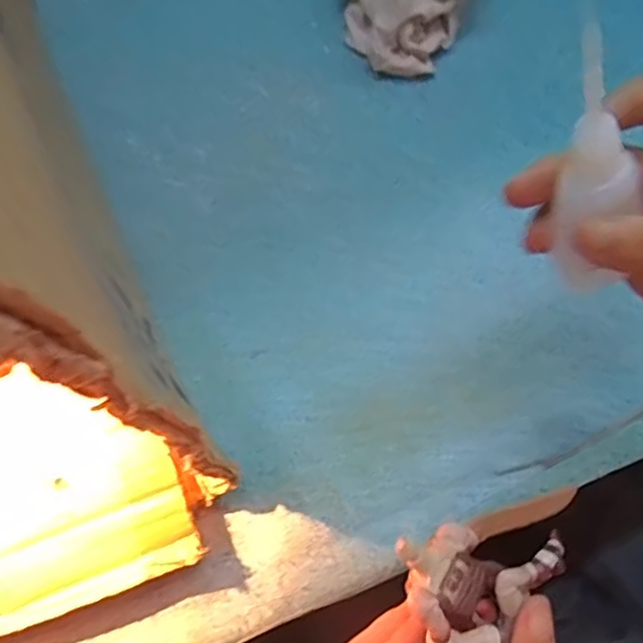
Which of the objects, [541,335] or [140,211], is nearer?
[541,335]

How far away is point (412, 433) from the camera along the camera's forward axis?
12.52 inches

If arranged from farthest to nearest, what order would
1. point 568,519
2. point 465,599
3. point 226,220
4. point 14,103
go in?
point 568,519 > point 226,220 > point 14,103 > point 465,599

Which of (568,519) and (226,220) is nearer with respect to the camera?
(226,220)

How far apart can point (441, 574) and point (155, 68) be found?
0.340 m

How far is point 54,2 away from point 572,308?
348 mm

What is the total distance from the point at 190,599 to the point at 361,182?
0.235 metres

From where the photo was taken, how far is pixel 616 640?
42.6 cm

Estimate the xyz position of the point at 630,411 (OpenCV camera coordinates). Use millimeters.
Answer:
(156, 45, 312)

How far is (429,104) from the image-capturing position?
1.287 feet

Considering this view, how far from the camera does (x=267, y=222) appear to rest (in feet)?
1.225

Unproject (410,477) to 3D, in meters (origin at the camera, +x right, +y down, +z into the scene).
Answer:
(0.044, 0.077, 0.310)

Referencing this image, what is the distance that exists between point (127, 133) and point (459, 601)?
1.036ft

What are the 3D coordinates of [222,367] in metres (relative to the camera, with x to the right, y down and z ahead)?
(-0.049, 0.026, 0.341)

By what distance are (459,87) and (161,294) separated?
8.04 inches

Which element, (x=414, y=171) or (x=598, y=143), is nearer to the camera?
(x=598, y=143)

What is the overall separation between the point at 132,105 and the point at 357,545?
0.276 m

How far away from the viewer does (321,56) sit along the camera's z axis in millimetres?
408

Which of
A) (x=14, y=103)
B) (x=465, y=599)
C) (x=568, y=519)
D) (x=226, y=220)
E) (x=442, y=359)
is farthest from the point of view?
(x=568, y=519)

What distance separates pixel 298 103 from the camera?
0.399 metres

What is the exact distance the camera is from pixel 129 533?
302 mm

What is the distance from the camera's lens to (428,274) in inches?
13.85

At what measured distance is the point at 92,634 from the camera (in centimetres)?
29.8
